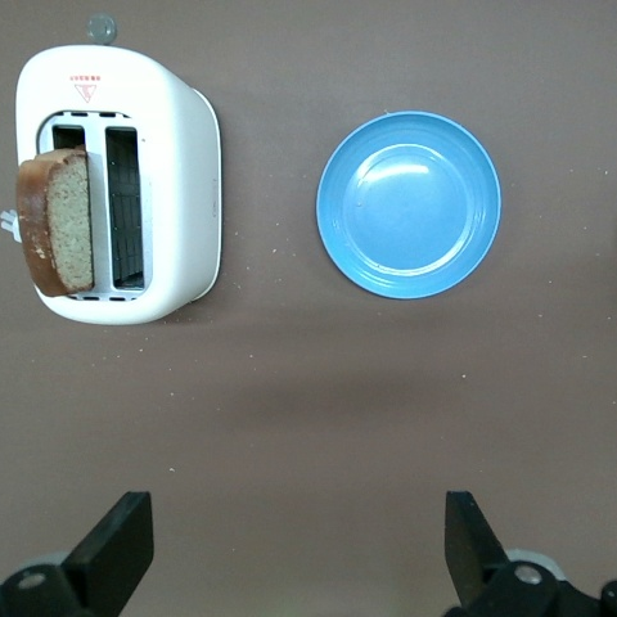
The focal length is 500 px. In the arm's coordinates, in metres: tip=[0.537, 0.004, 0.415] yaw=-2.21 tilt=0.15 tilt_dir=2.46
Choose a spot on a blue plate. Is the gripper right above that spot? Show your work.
Blue plate: pixel (409, 198)
Where the gripper would land: (325, 283)
Offset right in the picture ≈ 0.095 m
Offset up in the picture ≈ 0.093 m
Picture right, in the arm's axes = (cos(yaw), sin(yaw)) = (cos(-2.21), sin(-2.21)) = (-0.597, -0.803)
Picture up, in the arm's axes = (-sin(yaw), cos(yaw)) = (0.803, -0.597)
Move = offset right × picture right + offset up × picture up = 0.095 × (-0.597, -0.803) + 0.093 × (0.803, -0.597) = (0.018, -0.132) m
Goal = tip + move = (0.537, 0.004) + (0.018, -0.132) = (0.555, -0.128) m
Length of the move = √(0.018² + (-0.132)²) = 0.133 m
Lined up (within 0.02 m)? 0.133 ≥ 0.02, so no
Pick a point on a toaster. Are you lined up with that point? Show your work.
Toaster: pixel (109, 102)
Where the gripper would land: (325, 283)
Offset right in the picture ≈ -0.158 m
Offset up in the picture ≈ 0.171 m
Picture right, in the arm's axes = (cos(yaw), sin(yaw)) = (cos(-2.21), sin(-2.21)) = (-0.597, -0.803)
Picture up, in the arm's axes = (-sin(yaw), cos(yaw)) = (0.803, -0.597)
Move = offset right × picture right + offset up × picture up = -0.158 × (-0.597, -0.803) + 0.171 × (0.803, -0.597) = (0.232, 0.025) m
Goal = tip + move = (0.537, 0.004) + (0.232, 0.025) = (0.769, 0.029) m
Length of the move = √(0.232² + 0.025²) = 0.233 m
Lined up (within 0.02 m)? 0.233 ≥ 0.02, so no
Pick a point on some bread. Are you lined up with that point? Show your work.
Bread: pixel (52, 180)
Where the gripper would land: (325, 283)
Offset right in the picture ≈ -0.179 m
Offset up in the picture ≈ 0.112 m
Picture right, in the arm's axes = (cos(yaw), sin(yaw)) = (cos(-2.21), sin(-2.21)) = (-0.597, -0.803)
Picture up, in the arm's axes = (-sin(yaw), cos(yaw)) = (0.803, -0.597)
Move = offset right × picture right + offset up × picture up = -0.179 × (-0.597, -0.803) + 0.112 × (0.803, -0.597) = (0.197, 0.077) m
Goal = tip + move = (0.537, 0.004) + (0.197, 0.077) = (0.734, 0.081) m
Length of the move = √(0.197² + 0.077²) = 0.212 m
Lined up (within 0.02 m)? 0.212 ≥ 0.02, so no
